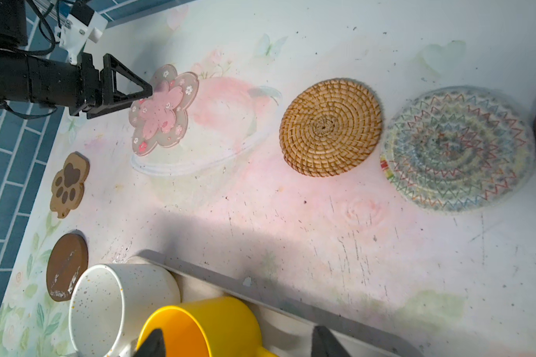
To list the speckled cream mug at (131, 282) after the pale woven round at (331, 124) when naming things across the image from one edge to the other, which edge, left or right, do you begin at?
right

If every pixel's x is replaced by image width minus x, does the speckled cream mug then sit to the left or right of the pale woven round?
right

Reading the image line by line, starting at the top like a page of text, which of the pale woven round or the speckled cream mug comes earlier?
the pale woven round

